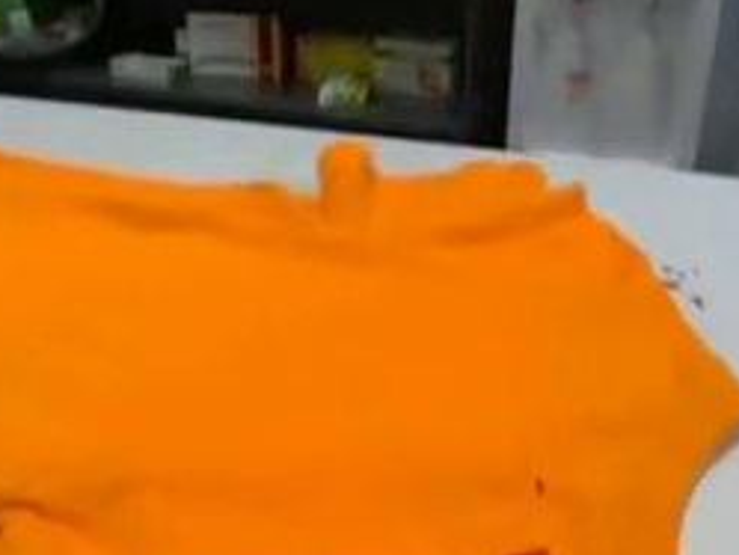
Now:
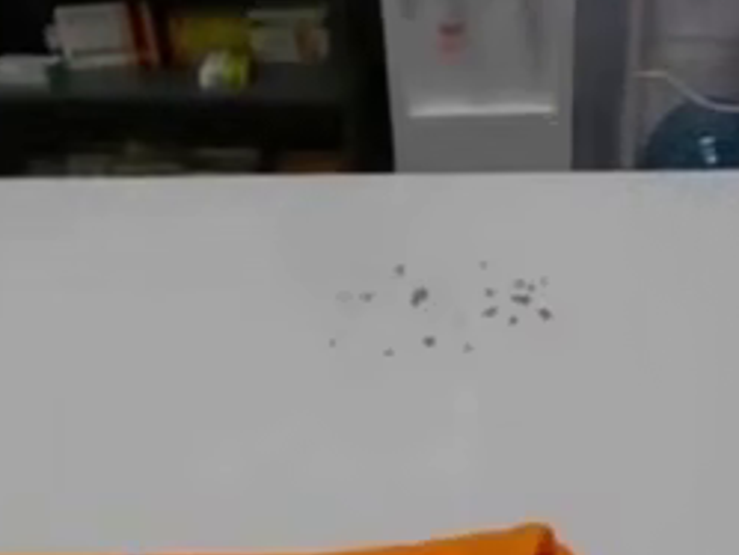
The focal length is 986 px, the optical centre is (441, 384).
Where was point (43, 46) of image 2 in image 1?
[170, 48]
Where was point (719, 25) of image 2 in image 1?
out of view
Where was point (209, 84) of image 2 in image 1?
[326, 103]
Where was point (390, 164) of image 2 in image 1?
hidden
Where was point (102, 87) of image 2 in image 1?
[221, 92]
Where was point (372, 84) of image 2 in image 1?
[489, 125]
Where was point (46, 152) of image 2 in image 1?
hidden
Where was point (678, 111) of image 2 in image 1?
out of view
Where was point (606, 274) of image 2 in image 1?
out of view
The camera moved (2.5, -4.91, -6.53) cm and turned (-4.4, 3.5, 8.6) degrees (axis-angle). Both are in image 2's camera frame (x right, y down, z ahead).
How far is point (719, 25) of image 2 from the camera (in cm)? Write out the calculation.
In image 1: out of view, so can't triangulate
Estimated depth ≈ 180.1 cm
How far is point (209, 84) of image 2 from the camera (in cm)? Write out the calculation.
In image 1: (326, 103)
Lens distortion: small
With the camera's turn undone = (326, 103) rotated by (4.4, -3.5, -8.6) degrees = (213, 42)
Disparity in y = 42 - 84 = -42 px
Pixels from centre = 42 - 384 = -342 px
Depth = (focal length · move down - pixels from centre · move ahead) / disparity = (986 · (-4.91) - (-342) · (-6.53)) / (-42) = (-4841.26 - 2233.26) / (-42) = -7074.52 / (-42) = 168.4 cm
